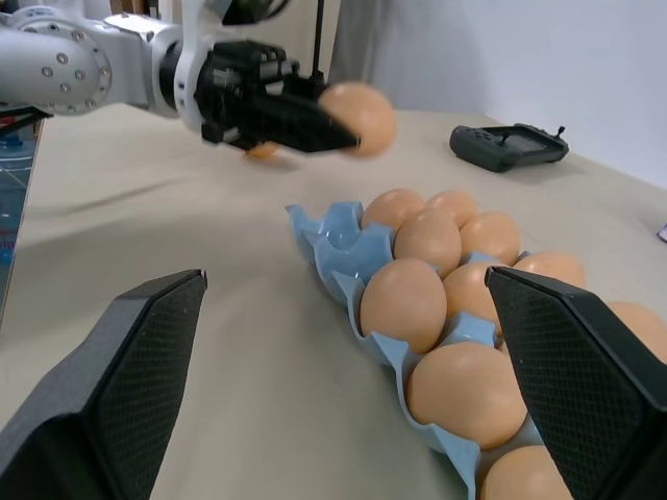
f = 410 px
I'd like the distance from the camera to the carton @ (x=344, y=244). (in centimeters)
about 27.6 cm
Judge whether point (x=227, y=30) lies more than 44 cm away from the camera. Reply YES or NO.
NO
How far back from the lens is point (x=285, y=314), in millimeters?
about 235 mm
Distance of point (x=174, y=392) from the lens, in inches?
about 3.2 in
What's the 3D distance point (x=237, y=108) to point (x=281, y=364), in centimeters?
about 14.5 cm
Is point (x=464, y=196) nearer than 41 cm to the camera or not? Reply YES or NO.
YES
